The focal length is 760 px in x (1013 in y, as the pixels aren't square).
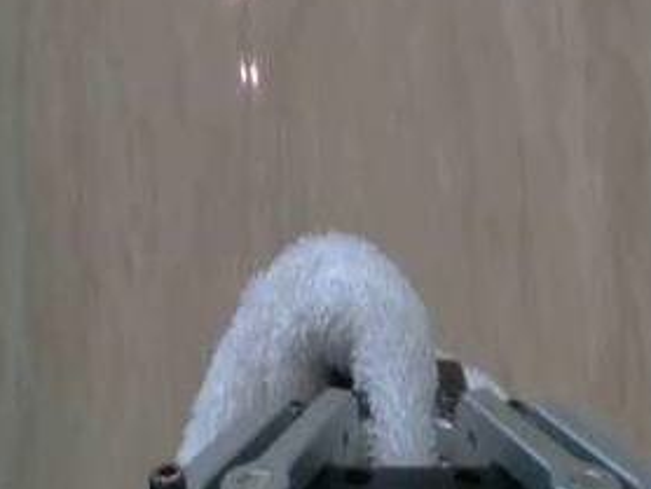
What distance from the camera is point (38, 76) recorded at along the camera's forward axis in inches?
12.94

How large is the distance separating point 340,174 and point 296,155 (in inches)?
0.79

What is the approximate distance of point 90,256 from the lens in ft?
1.062

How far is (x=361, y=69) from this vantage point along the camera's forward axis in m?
0.331

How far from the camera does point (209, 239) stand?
325 millimetres

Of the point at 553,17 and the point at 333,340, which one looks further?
the point at 553,17

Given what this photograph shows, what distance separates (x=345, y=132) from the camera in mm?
329

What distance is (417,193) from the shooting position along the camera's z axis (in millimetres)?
328

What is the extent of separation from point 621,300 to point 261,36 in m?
0.178

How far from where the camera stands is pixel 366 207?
1.076 ft

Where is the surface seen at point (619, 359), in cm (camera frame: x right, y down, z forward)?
(12.5, 3.6, 32.3)

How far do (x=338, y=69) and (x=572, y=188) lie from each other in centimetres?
11.0

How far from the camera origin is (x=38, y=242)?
324 millimetres

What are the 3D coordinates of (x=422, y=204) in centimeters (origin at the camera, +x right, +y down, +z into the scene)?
(4.2, -1.3, 32.8)

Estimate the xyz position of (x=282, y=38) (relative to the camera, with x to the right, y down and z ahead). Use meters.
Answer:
(-0.019, -0.069, 0.331)

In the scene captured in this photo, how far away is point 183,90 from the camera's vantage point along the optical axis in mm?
329

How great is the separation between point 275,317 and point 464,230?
14.7 cm

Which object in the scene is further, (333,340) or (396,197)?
(396,197)

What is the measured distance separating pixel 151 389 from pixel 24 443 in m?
0.052

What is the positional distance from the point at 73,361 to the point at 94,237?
1.52 inches
